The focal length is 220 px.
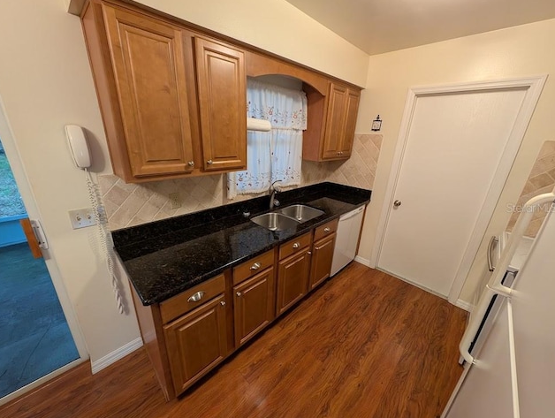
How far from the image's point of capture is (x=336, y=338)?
183cm

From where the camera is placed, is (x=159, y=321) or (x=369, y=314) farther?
(x=369, y=314)

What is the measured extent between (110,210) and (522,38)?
10.0ft

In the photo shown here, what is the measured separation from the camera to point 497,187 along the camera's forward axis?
6.01 ft

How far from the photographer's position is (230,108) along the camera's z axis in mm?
1351

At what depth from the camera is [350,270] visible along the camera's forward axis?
2726 mm

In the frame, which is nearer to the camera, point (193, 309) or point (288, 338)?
point (193, 309)

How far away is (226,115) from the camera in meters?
1.35

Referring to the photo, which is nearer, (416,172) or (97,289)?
(97,289)

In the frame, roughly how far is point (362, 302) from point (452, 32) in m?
2.44

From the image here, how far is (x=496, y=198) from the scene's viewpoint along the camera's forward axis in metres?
1.85

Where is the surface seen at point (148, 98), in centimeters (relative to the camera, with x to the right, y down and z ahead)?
(-63, -54, 106)

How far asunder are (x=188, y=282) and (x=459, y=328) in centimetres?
233

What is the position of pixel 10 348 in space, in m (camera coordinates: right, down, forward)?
(-1.89, 0.99, 1.56)

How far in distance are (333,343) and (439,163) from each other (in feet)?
6.28

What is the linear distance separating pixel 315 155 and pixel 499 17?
1.57 m

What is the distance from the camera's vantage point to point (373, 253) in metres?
2.73

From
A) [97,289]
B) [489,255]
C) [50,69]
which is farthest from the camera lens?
[489,255]

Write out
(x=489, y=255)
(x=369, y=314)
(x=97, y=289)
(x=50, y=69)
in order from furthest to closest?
(x=369, y=314), (x=489, y=255), (x=97, y=289), (x=50, y=69)

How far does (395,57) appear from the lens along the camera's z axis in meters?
2.14

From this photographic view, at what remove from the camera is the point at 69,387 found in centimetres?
141

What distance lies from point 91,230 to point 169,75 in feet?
3.25

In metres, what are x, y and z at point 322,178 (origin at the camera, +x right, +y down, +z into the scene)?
(0.58, -0.41, 2.87)
